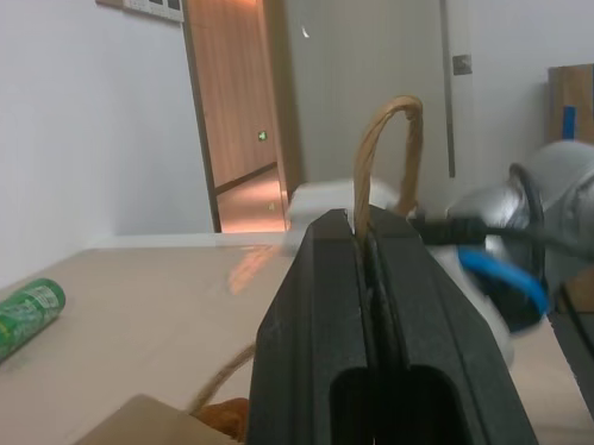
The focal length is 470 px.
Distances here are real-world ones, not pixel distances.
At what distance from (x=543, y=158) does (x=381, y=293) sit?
218 millimetres

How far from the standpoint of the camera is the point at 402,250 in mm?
75

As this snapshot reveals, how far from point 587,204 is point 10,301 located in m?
0.560

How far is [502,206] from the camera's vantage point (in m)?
0.227

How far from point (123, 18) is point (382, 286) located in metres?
1.082

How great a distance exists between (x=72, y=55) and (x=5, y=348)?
58.4cm

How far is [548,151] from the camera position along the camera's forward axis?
249 millimetres

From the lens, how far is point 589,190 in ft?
0.714

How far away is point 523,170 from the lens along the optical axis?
0.799 ft

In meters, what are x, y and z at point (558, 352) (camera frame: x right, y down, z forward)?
(0.216, 0.108, 0.382)

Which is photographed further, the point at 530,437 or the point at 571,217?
the point at 571,217

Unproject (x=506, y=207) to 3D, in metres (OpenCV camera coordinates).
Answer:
(0.102, -0.007, 0.226)

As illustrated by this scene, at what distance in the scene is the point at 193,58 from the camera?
4.075 feet

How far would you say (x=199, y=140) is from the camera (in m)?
1.274

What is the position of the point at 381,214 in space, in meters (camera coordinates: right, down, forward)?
(0.016, -0.001, 0.086)

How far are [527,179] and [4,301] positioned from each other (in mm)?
543

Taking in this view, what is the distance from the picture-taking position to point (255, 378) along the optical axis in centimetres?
6.2

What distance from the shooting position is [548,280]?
21.5 centimetres

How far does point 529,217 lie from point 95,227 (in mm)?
846
